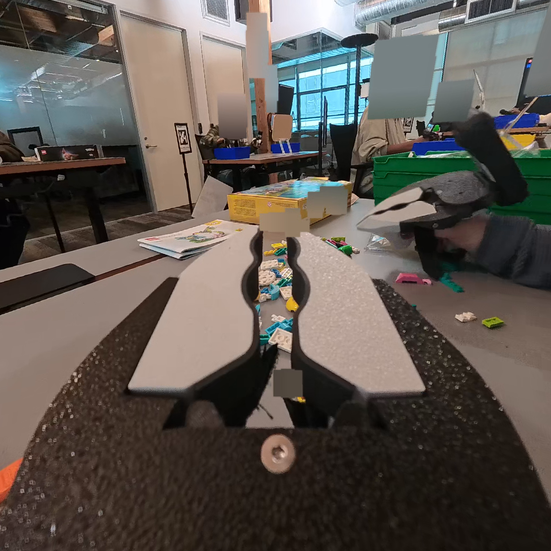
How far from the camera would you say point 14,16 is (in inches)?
100.82

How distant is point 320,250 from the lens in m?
0.11

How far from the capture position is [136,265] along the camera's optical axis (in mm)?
447

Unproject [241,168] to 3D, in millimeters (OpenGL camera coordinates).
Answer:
(-322, 1015, -2653)

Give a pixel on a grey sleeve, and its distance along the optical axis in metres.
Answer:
[548,257], 0.317 metres

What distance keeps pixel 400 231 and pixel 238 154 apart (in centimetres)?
252.3

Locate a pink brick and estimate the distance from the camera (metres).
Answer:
[409, 278], 0.349 metres

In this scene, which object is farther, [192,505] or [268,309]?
[268,309]

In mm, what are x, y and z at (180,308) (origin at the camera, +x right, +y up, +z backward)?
(-27, -9, -85)

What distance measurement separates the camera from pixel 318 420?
0.629 feet

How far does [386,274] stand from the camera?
0.38m

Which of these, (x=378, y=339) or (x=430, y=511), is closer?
(x=430, y=511)

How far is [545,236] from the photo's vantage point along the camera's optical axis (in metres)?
0.32

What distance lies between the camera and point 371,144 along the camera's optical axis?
6.576ft

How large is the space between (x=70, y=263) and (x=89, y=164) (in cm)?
120.3

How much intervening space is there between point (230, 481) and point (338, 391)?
3.0 cm

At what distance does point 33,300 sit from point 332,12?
5.68 meters

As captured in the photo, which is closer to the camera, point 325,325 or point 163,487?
point 163,487

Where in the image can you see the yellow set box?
(288, 200)

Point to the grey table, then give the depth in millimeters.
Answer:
(40,336), 289 millimeters

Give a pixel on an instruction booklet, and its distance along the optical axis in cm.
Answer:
(190, 238), 54.0 cm

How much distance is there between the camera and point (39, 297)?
0.37m
